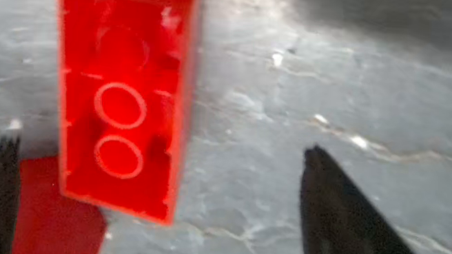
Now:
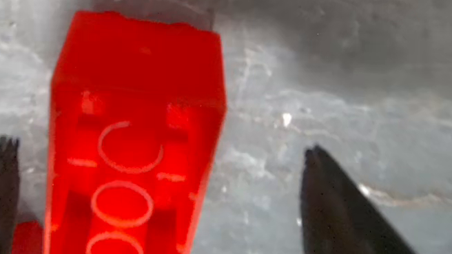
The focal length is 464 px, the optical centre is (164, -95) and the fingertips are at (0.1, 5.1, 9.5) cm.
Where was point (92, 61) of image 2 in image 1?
out of view
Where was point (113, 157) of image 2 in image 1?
[110, 58]
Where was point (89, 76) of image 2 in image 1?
out of view
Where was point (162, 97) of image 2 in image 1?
[145, 2]
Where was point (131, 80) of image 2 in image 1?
out of view
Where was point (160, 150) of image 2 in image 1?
[146, 52]
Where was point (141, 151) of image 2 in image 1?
[132, 53]
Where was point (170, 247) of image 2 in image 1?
[161, 151]
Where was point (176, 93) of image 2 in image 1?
out of view
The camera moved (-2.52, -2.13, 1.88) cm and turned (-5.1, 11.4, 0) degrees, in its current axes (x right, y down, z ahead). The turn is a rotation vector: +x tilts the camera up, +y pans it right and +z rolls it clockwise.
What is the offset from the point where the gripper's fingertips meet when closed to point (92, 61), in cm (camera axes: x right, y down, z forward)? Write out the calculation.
Same point in image 1: out of view, so can't triangulate
Depth by eye ≈ 9.2 cm
Right of the camera ≈ -1.4 cm
Down from the camera ≈ 2.9 cm
Offset = (right, down, depth) − fingertips = (-1.4, 2.9, 9.2) − (0.1, 5.1, 9.5) = (-1.5, -2.2, -0.3) cm
Would the fingertips close on that exact spot? no
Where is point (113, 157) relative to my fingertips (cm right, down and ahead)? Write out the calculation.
Same point in image 1: (110, 58)
Lens distortion: small
Corrected for the turn = (110, 58) rotated by (5.1, -11.4, 0) degrees = (16, 19)
Disparity in y = 19 − 157 = -138 px
Pixels from centre = 19 − (-95) = 114 px
Depth = (focal length × move down − pixels from centre × move ahead) / disparity = (464 × (-2.13) − 114 × 1.88) / (-138) = (-988.32 − 214.32) / (-138) = -1202.64 / (-138) = 8.7 cm
Right of the camera ≈ -1.0 cm
Down from the camera ≈ 4.4 cm
Offset = (right, down, depth) − fingertips = (-1.0, 4.4, 8.7) − (0.1, 5.1, 9.5) = (-1.1, -0.7, -0.8) cm
Would the fingertips close on that exact spot? yes
